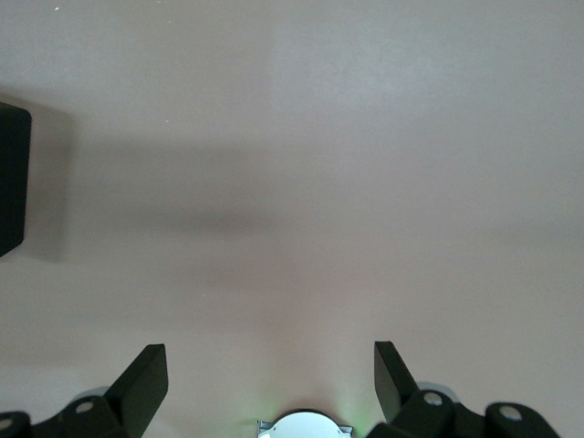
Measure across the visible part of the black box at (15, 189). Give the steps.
Actual size ≈ 21.4 cm
Edge pixels: (15, 107), (15, 246)
Apparent size = 246 - 107 = 139 px
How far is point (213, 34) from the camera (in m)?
0.48
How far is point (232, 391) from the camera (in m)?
0.67
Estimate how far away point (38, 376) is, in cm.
65.6
